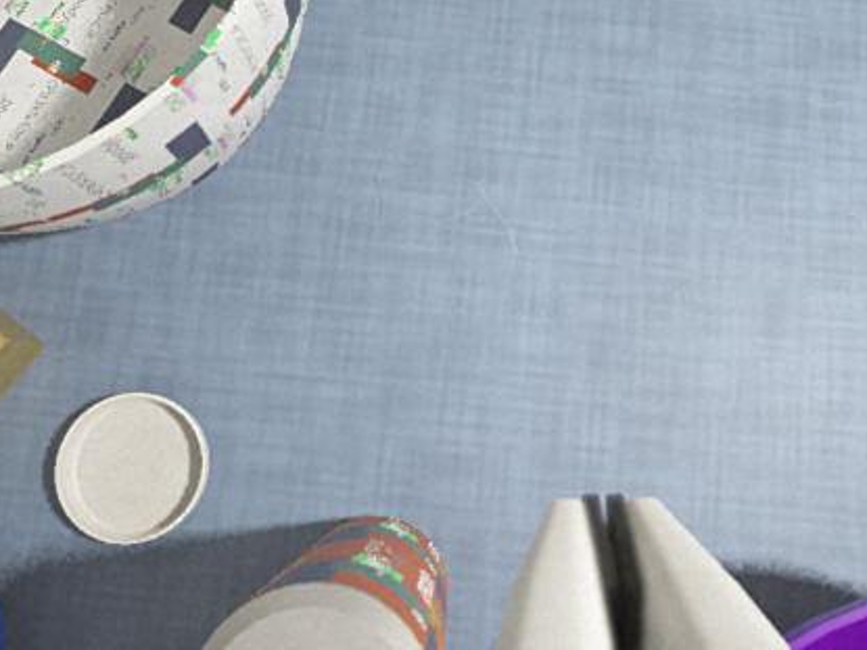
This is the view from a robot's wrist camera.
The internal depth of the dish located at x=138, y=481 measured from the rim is 1cm.
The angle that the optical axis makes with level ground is 83 deg.
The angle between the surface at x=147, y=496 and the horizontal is 0 deg.
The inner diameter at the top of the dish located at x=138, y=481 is 5cm.
